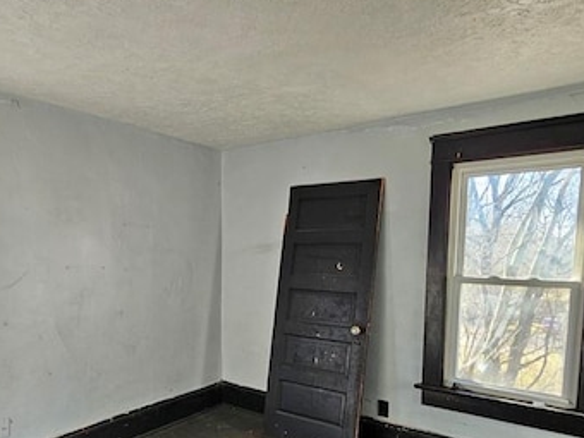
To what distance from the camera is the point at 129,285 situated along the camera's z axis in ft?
10.7

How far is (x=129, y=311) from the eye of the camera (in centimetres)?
324

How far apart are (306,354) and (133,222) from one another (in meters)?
1.67

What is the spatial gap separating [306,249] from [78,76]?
2.00m

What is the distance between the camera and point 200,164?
13.0 ft

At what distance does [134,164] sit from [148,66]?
1.25m

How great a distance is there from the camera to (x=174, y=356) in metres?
3.58

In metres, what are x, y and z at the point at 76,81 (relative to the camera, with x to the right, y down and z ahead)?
(-1.17, -0.72, 2.43)

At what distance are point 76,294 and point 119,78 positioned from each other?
145cm

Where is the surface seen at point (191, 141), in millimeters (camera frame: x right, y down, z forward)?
(-873, -621, 3837)

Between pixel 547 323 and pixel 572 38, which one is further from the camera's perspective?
pixel 547 323

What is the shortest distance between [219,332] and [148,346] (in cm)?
81

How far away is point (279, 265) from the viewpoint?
3.79 m

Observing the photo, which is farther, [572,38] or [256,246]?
[256,246]

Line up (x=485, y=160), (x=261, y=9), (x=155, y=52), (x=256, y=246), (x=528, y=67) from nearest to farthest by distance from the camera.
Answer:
(x=261, y=9), (x=155, y=52), (x=528, y=67), (x=485, y=160), (x=256, y=246)

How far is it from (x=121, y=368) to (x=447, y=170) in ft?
8.84

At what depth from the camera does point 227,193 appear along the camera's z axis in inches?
163

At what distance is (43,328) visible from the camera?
8.73 ft

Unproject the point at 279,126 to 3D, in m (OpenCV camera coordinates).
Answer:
(-0.12, -0.65, 3.45)

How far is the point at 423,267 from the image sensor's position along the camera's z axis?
3207 mm

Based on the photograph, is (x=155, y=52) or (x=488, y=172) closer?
(x=155, y=52)

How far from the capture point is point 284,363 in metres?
3.42

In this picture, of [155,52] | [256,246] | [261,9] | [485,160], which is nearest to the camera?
[261,9]
